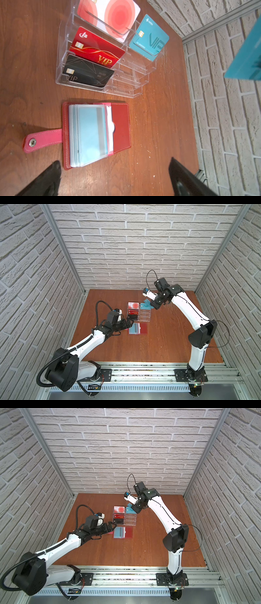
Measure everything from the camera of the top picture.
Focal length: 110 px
The Euclidean distance from the gripper fingertips to the pale-blue card seen at column 92, row 134 is eleven centimetres.
The card holder seen at column 121, row 127 is positioned to the gripper's right.
The z-distance from the camera to the card holder seen at column 121, row 127 is twenty-six centimetres.
